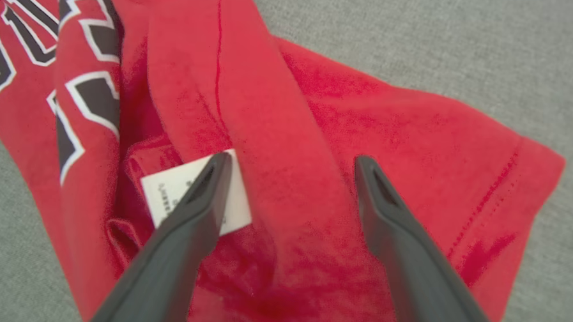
<question>Work out how far the white care label at (x=170, y=188) is from pixel (x=539, y=101). Tell me briefly.</question>
<answer>Straight line: 163 millimetres.</answer>
<question>Work out how far pixel (x=145, y=90) is from the bunched hem at (x=297, y=219). Tell me briefly.</question>
<answer>Straight line: 88 millimetres.</answer>
<question>Work out how far pixel (x=478, y=62) is from pixel (x=207, y=26). Tell me briefly.</question>
<answer>Straight line: 129 millimetres.</answer>
